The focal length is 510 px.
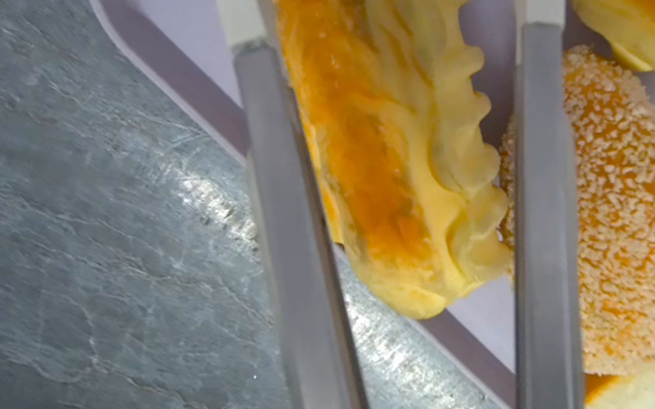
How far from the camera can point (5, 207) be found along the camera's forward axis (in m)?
0.218

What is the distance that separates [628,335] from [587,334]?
0.040ft

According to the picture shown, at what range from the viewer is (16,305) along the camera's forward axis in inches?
9.10

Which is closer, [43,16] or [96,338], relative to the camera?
[43,16]

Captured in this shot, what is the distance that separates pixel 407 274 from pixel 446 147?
0.040 m

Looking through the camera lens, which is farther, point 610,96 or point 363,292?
point 363,292

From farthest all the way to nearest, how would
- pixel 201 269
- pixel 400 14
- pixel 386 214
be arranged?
pixel 201 269 > pixel 386 214 > pixel 400 14

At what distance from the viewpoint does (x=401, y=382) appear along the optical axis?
0.224 meters

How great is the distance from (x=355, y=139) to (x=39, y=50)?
0.120 metres

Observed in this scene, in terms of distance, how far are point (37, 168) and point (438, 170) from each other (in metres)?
0.150

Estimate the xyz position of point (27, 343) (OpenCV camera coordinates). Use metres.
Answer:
(-0.111, 0.049, 0.236)

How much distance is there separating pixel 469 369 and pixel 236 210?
108mm

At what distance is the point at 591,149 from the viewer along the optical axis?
0.451 ft

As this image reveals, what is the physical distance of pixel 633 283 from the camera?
0.139 metres

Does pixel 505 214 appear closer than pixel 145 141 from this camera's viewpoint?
Yes

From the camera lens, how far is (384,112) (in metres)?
0.134

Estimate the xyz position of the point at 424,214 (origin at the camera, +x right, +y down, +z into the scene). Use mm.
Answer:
(27, 2, 139)

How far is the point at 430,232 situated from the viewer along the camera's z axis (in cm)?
14.0

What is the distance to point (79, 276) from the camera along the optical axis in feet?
0.734

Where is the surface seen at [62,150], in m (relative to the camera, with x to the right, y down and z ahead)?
(-0.090, -0.019, 0.208)

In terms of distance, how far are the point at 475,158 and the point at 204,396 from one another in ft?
0.517

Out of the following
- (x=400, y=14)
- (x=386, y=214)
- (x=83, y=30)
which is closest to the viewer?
(x=400, y=14)

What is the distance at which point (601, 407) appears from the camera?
0.192 metres
